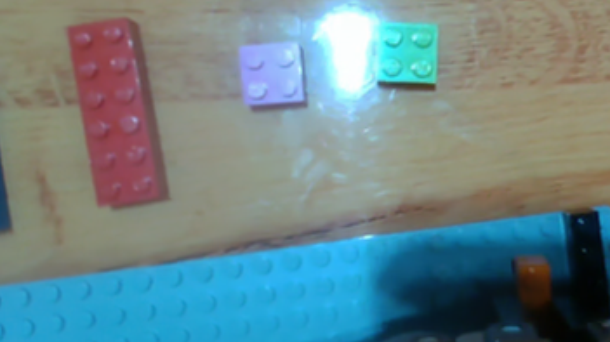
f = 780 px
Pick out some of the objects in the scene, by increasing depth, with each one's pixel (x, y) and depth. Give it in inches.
1. red lego brick: [119, 120], 8.2 in
2. purple lego brick: [271, 73], 8.3 in
3. green lego brick: [407, 52], 8.4 in

